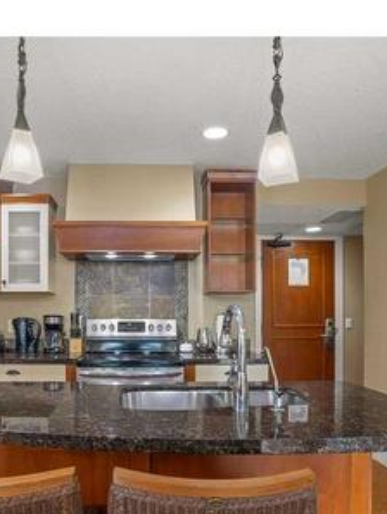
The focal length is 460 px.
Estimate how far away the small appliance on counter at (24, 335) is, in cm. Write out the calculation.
Edges: (26, 316), (26, 354)
True size ≈ 30.3 cm
Apparent size = 354 − 316 = 38 px
Depth = focal length × true size ÷ apparent size = 460 × 30.3 ÷ 38 = 366.8 cm
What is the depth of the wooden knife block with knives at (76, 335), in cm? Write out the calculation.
Edges: (78, 311), (75, 358)
True size ≈ 37.1 cm
Apparent size = √((78 − 75)² + (358 − 311)²) = 47 px
Depth = focal length × true size ÷ apparent size = 460 × 37.1 ÷ 47 = 363.1 cm
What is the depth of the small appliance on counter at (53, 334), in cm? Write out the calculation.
Edges: (52, 314), (55, 353)
True size ≈ 32.7 cm
Apparent size = √((55 − 52)² + (353 − 314)²) = 39 px
Depth = focal length × true size ÷ apparent size = 460 × 32.7 ÷ 39 = 385.7 cm
